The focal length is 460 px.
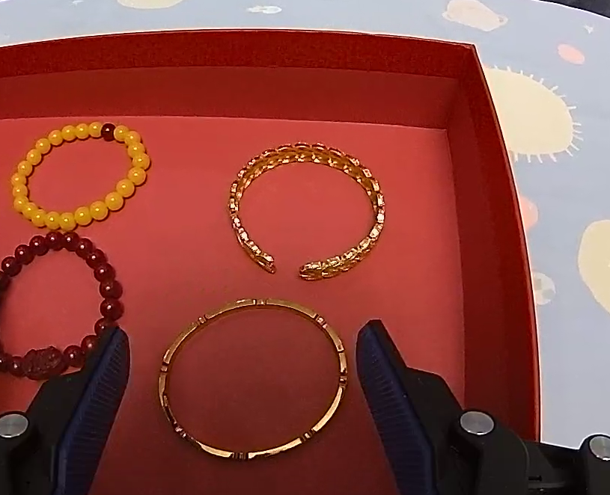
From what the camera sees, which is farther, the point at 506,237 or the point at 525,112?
the point at 525,112

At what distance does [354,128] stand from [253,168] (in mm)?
48

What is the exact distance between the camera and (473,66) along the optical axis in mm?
155

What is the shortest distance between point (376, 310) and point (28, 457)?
119 mm

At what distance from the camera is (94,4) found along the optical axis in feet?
0.858

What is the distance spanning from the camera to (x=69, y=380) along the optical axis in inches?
3.36

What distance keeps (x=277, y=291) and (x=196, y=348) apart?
0.034 meters

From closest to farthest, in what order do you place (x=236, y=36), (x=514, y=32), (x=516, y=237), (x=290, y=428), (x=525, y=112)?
(x=516, y=237) < (x=290, y=428) < (x=236, y=36) < (x=525, y=112) < (x=514, y=32)

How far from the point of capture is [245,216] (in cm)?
17.6

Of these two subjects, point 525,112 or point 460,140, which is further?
point 525,112

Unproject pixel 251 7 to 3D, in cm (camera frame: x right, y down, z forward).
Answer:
(-2.9, -14.3, 25.1)

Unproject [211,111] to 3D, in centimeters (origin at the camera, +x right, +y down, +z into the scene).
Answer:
(-4.1, -6.0, 19.6)

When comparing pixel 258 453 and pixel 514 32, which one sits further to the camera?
pixel 514 32

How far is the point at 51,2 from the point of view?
270 millimetres

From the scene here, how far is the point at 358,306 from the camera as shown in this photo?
0.520 feet

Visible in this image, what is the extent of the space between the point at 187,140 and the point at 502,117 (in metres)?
0.149

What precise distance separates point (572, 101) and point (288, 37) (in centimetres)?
16.0

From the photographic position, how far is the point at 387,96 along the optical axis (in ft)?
0.597

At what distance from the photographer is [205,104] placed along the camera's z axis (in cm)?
19.3

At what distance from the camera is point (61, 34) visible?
0.247 metres

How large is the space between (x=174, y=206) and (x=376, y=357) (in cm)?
10.8

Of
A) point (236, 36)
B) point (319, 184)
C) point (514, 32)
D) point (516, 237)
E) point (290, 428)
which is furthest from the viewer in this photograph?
point (514, 32)

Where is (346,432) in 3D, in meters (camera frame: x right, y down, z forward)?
(0.014, 0.058, 0.138)
